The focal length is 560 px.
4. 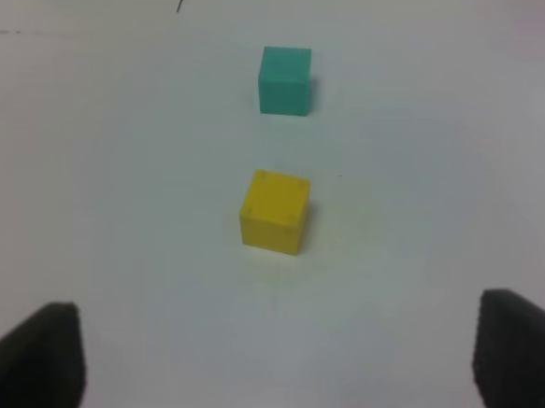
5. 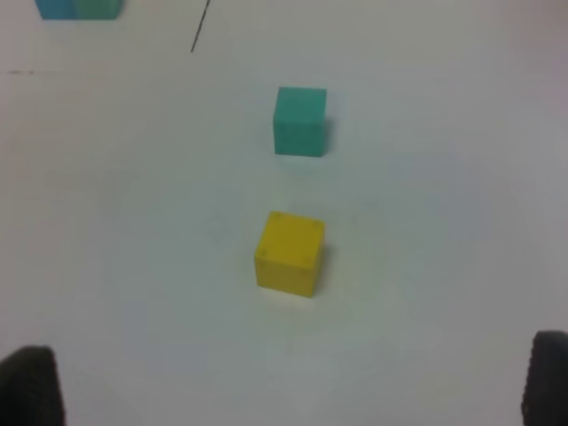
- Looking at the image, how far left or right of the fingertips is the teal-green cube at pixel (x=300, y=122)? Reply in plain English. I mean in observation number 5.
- Maybe 2.5 centimetres right.
